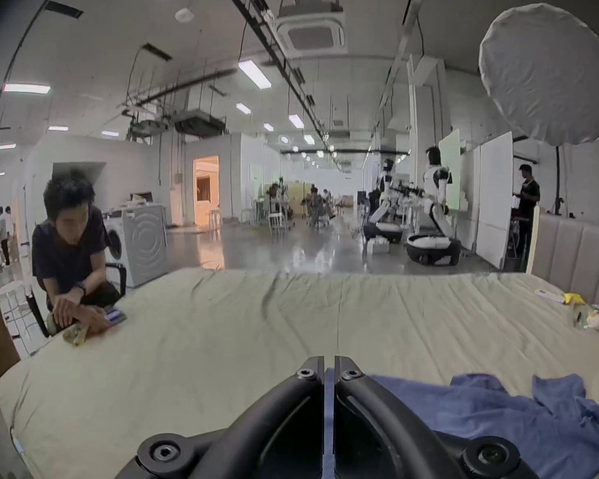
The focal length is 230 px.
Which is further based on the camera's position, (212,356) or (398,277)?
(398,277)

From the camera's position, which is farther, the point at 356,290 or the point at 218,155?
the point at 218,155

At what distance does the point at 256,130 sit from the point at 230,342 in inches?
319.66

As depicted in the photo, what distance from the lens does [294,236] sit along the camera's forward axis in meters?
5.035

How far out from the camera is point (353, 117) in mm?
7234

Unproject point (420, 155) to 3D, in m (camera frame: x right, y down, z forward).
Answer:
(2.999, -2.221, 5.112)

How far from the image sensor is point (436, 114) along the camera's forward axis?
4857 millimetres

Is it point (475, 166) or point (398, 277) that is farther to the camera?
point (475, 166)

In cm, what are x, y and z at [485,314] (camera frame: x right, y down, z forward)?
(59.8, 23.5, 55.4)

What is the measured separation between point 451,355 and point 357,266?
246.4cm

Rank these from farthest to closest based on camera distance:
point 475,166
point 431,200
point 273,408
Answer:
1. point 475,166
2. point 431,200
3. point 273,408

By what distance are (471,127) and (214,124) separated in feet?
26.181

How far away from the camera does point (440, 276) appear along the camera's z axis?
93.0cm

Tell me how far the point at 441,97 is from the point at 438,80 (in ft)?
1.768

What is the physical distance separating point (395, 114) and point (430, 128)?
166.3 cm

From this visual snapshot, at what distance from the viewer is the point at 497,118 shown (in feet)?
16.467

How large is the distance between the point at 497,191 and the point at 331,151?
525.9 cm

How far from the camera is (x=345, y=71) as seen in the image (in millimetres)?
5645

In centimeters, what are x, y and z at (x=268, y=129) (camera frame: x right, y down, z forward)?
(-114.4, -378.3, 742.9)

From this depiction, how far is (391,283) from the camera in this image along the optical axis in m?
0.890

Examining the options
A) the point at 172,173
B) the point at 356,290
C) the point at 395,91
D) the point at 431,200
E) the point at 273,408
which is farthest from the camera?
the point at 172,173

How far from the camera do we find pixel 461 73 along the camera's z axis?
451.0cm

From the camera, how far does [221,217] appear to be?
7077 millimetres
